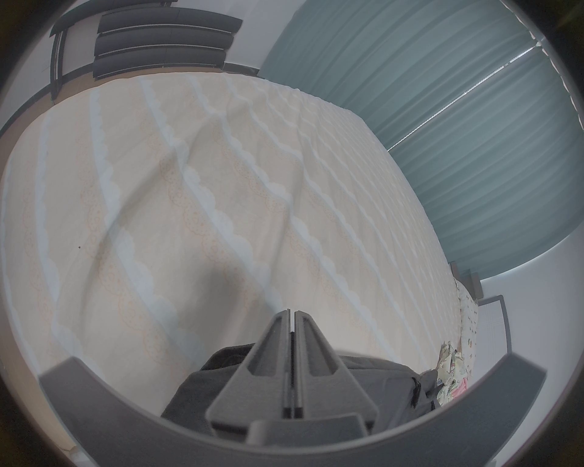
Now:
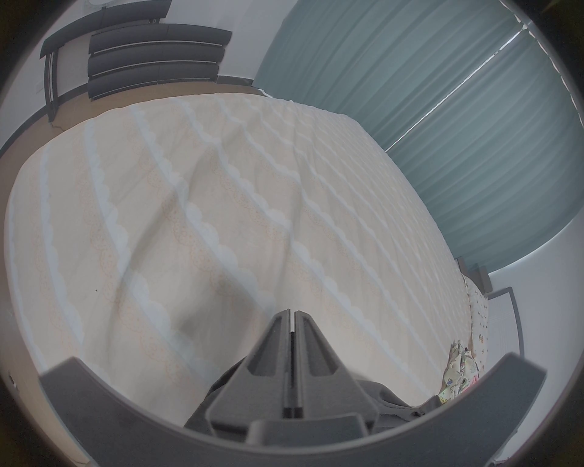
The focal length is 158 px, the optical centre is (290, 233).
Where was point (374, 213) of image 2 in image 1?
[373, 203]
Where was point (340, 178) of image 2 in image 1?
[342, 165]
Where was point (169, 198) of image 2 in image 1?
[168, 158]
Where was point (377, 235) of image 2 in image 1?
[375, 224]
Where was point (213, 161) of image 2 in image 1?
[216, 131]
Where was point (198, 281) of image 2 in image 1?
[189, 243]
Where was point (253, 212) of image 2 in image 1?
[253, 183]
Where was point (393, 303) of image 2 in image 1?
[389, 293]
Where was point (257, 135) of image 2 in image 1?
[261, 114]
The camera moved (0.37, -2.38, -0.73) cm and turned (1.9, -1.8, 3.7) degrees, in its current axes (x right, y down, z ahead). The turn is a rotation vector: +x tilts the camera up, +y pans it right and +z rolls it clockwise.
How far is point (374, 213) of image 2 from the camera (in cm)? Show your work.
Same point in image 1: (373, 203)
Lens distortion: too large to triangulate
Depth ≈ 33.8 cm
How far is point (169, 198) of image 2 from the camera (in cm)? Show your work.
Same point in image 1: (168, 158)
Lens distortion: too large to triangulate
Depth ≈ 12.5 cm
